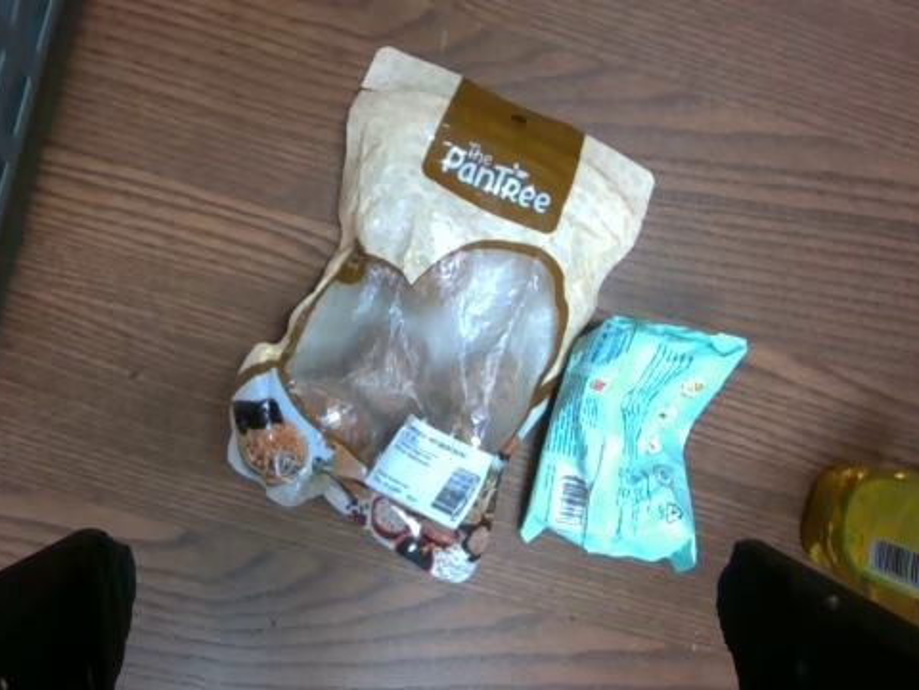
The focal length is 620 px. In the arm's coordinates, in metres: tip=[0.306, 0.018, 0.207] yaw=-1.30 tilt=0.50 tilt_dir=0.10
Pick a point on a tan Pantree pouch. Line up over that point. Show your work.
Tan Pantree pouch: pixel (387, 403)
Going straight down, the gripper lands at: (379, 438)
Offset right in the picture ~ 0.003 m
Offset up in the picture ~ 0.016 m
Picture right, in the arm's axes = (cos(yaw), sin(yaw)) = (cos(-1.30), sin(-1.30)) = (0.267, -0.964)
Picture up, in the arm's axes = (-sin(yaw), cos(yaw)) = (0.964, 0.267)
Move = offset right * picture right + offset up * picture up = 0.003 * (0.267, -0.964) + 0.016 * (0.964, 0.267) = (0.016, 0.001) m
Goal = tip + move = (0.306, 0.018) + (0.016, 0.001) = (0.322, 0.019) m
Distance to move = sqrt(0.016**2 + 0.001**2) = 0.016 m
Lined up before the move (within 0.02 m)? 0.016 < 0.02, so yes
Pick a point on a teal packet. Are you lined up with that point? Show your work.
Teal packet: pixel (646, 374)
Going straight down, the gripper lands at: (379, 438)
Offset right in the picture ~ 0.123 m
Offset up in the picture ~ 0.030 m
Picture right, in the arm's axes = (cos(yaw), sin(yaw)) = (cos(-1.30), sin(-1.30)) = (0.267, -0.964)
Picture up, in the arm's axes = (-sin(yaw), cos(yaw)) = (0.964, 0.267)
Move = offset right * picture right + offset up * picture up = 0.123 * (0.267, -0.964) + 0.030 * (0.964, 0.267) = (0.062, -0.111) m
Goal = tip + move = (0.306, 0.018) + (0.062, -0.111) = (0.368, -0.093) m
Distance to move = sqrt(0.062**2 + (-0.111)**2) = 0.127 m
Lined up (within 0.02 m)? 0.127 >= 0.02, so no
